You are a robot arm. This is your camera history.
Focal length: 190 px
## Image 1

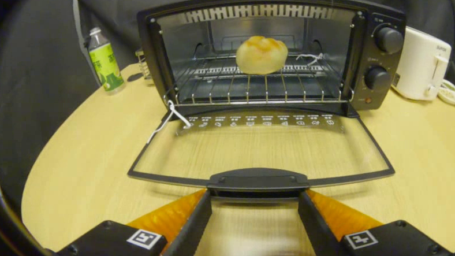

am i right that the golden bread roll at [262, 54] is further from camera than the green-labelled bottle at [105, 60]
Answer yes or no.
no

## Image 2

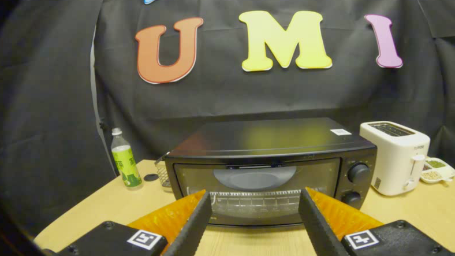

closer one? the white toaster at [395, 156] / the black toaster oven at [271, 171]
black toaster oven

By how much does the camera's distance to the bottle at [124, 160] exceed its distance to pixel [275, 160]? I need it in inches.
8.8

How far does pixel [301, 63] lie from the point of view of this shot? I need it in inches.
23.9

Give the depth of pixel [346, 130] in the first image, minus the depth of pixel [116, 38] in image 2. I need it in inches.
-18.6

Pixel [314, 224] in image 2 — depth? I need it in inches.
3.8

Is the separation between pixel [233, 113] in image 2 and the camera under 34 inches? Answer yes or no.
yes

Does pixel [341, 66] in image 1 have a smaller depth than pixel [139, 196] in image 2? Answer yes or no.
yes

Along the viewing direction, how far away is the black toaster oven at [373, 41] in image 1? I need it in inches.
5.8

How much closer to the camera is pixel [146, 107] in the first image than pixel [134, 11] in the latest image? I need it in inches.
13.8

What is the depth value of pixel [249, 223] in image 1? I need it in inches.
6.0

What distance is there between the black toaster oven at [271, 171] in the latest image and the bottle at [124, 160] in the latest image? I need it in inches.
16.5

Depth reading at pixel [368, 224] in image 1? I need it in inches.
2.8

